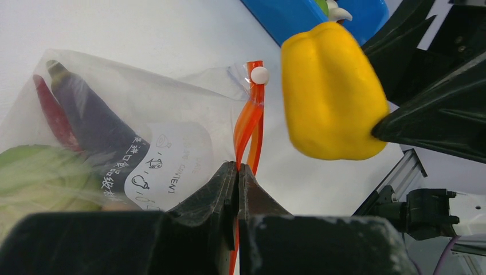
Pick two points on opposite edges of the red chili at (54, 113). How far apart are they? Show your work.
Physical span ≈ 1.9 cm
Endpoints: (46, 118), (62, 110)
Apparent span = √((62 - 46)² + (118 - 110)²) = 18 px
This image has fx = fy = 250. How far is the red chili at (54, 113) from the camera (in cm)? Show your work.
Distance from the camera = focal length · physical span / apparent span = 250 · 1.9 / 18 = 26.4 cm
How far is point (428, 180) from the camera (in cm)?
74.0
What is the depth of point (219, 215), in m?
0.077
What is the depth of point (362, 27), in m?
0.626
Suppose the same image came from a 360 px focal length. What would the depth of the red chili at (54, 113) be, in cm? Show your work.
Distance from the camera = focal length · physical span / apparent span = 360 · 1.9 / 18 = 38.0 cm
